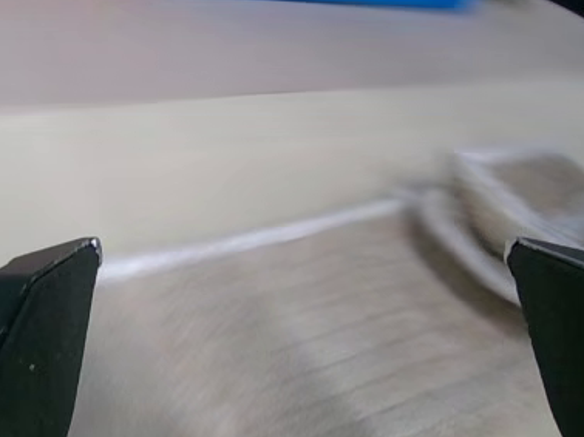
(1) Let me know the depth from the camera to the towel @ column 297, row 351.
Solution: 21 centimetres
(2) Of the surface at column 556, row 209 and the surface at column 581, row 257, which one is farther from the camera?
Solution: the surface at column 556, row 209
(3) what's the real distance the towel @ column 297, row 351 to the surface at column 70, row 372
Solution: 13 centimetres
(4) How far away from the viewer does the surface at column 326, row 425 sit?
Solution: 19 centimetres
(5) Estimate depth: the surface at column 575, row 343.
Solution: 9 centimetres
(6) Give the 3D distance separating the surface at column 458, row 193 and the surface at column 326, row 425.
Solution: 14 centimetres
